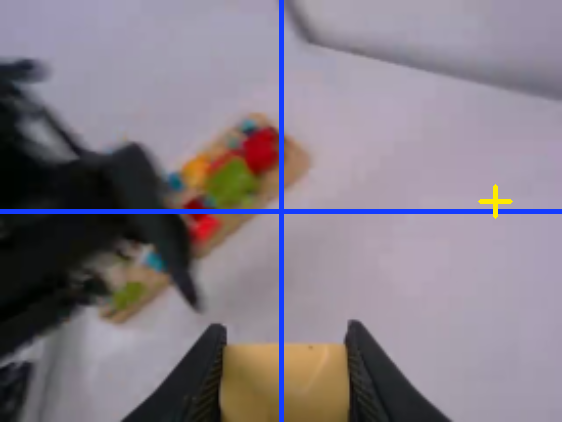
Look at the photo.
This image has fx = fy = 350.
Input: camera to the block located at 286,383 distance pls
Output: approx. 8.1 cm
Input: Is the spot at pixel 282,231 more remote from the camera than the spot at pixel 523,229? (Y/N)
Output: Y
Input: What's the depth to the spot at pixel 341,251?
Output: approx. 35.9 cm
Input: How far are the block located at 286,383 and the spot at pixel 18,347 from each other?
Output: approx. 16.4 cm
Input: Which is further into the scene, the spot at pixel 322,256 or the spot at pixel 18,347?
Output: the spot at pixel 322,256
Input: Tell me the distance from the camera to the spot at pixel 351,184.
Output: approx. 41.9 cm
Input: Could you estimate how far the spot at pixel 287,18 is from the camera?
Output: approx. 73.7 cm
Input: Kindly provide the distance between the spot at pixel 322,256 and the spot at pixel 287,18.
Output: approx. 59.5 cm
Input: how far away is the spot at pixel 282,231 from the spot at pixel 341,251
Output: approx. 9.6 cm
